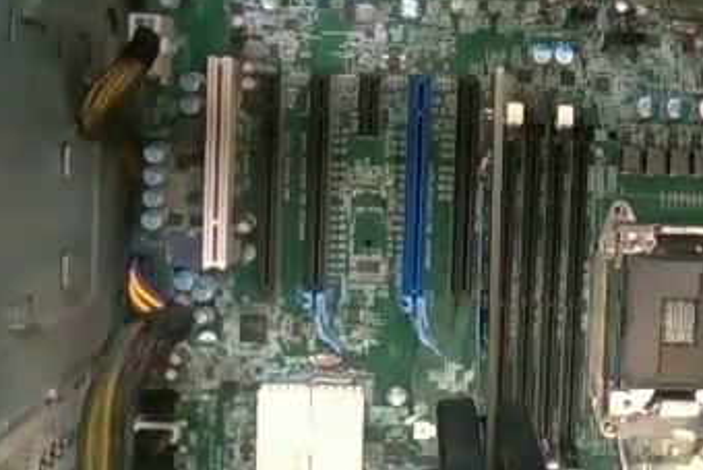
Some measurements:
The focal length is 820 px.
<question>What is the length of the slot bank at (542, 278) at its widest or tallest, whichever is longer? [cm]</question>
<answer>around 13.5 centimetres</answer>
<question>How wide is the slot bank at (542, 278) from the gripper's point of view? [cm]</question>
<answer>around 3.6 centimetres</answer>
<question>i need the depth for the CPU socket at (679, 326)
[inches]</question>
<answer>around 13.8 inches</answer>
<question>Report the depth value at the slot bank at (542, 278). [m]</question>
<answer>around 0.347 metres</answer>
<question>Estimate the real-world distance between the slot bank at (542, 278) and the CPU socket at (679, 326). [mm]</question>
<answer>around 64 millimetres</answer>
